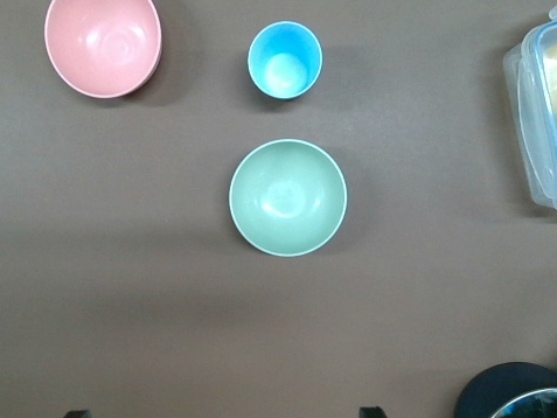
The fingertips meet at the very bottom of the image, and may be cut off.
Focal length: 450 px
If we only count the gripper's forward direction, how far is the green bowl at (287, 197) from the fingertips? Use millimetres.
roughly 412 mm

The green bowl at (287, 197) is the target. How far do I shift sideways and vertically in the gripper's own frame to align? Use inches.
right: 2.1 in, up: 3.0 in

